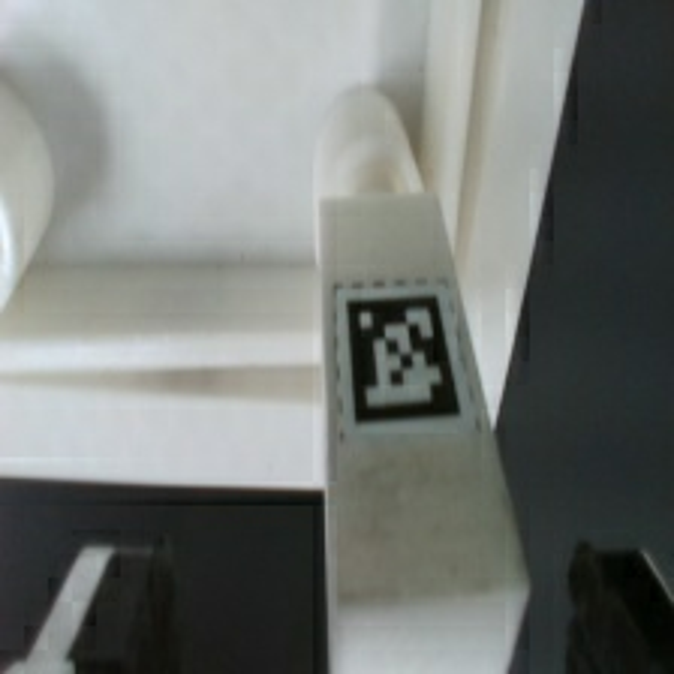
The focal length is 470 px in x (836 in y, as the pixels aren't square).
Of point (269,46) and the leg at (398,392), which is a longer way from the camera?
A) the leg at (398,392)
B) point (269,46)
Answer: B) point (269,46)
Estimate depth: point (278,479).
A) 15.9 centimeters
B) 7.8 centimeters
Answer: A) 15.9 centimeters
Find out if point (130,377) is farther than 10 centimeters from the camera
A) Yes
B) No
Answer: A) Yes
